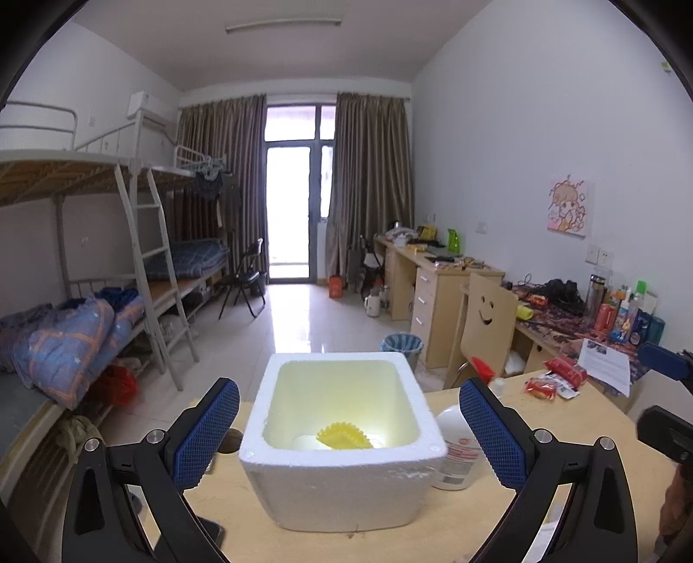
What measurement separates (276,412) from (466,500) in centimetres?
28.2

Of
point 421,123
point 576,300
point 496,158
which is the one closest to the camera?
point 576,300

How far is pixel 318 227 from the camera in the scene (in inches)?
139.91

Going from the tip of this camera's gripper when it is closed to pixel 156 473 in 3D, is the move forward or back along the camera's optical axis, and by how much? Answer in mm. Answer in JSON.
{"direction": "back", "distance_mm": 84}

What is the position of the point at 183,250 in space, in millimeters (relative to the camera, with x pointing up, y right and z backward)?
(612, -1999, -2754)

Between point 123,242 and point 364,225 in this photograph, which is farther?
point 364,225

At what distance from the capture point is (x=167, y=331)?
175.1cm

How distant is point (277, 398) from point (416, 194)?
3492 mm

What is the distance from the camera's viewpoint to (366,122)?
2980 mm

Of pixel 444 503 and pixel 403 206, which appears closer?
pixel 444 503

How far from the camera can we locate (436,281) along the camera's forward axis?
1.605m

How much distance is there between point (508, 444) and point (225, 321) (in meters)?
2.741

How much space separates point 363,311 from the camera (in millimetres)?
2871

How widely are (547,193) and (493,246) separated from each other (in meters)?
0.668

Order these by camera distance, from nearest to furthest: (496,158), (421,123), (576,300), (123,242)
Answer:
(576,300) < (496,158) < (123,242) < (421,123)

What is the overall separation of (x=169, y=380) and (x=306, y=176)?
117.08 inches

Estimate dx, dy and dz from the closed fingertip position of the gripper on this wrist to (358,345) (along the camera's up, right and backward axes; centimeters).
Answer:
(-33.0, 8.3, -204.6)

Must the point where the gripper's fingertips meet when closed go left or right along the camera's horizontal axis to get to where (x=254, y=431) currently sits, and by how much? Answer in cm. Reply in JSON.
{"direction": "left", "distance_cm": 8.2}

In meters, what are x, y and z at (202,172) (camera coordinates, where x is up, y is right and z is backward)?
(1.267, -1.437, -2.104)

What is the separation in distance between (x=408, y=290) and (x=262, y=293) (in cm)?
173.4

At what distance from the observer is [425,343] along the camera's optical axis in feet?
5.884

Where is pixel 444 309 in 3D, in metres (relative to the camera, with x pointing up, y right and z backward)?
(-0.055, 0.623, -1.659)

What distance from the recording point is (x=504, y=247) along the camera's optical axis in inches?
64.26

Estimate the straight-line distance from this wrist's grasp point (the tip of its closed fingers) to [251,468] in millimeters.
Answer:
133

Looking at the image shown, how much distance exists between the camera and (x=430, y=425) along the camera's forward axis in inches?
8.60

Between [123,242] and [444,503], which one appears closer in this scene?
[444,503]

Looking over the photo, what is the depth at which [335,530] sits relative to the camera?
22.7 centimetres
